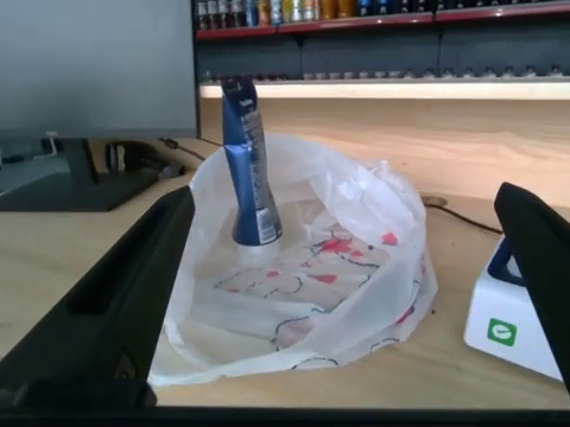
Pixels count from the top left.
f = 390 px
nearer the camera? the spot at pixel x=544, y=233 or the spot at pixel x=323, y=24
Answer: the spot at pixel x=544, y=233
nearer the camera? the spot at pixel x=153, y=85 or the spot at pixel x=416, y=378
Answer: the spot at pixel x=416, y=378
nearer the camera? the spot at pixel x=280, y=375 or the spot at pixel x=248, y=33
Answer: the spot at pixel x=280, y=375
So how far away from us is the spot at pixel x=372, y=193 in this picture?
Answer: 0.477 m
In three-dimensional space, how far apart are the spot at pixel x=544, y=233 and the spot at pixel x=372, y=193?
Answer: 0.388 m
In the actual world, the spot at pixel x=248, y=33 is how far from the spot at pixel x=280, y=375?
Answer: 1.832 m
Distance from the spot at pixel x=323, y=24 to the spot at pixel x=153, y=85?
Answer: 1.300 m
